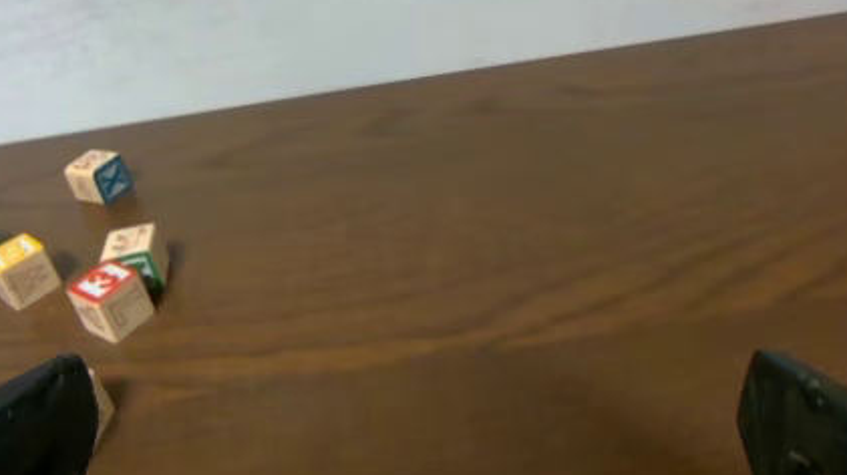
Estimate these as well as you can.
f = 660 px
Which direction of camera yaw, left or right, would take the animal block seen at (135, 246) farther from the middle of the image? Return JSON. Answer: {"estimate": "right"}
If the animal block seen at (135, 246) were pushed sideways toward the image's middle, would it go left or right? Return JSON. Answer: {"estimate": "right"}
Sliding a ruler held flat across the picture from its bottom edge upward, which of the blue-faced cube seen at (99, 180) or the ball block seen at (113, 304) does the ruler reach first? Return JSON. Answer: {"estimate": "the ball block"}
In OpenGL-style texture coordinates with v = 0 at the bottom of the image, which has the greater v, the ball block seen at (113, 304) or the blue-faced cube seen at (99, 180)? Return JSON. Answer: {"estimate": "the blue-faced cube"}
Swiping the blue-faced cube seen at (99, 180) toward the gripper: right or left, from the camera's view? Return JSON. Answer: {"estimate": "right"}
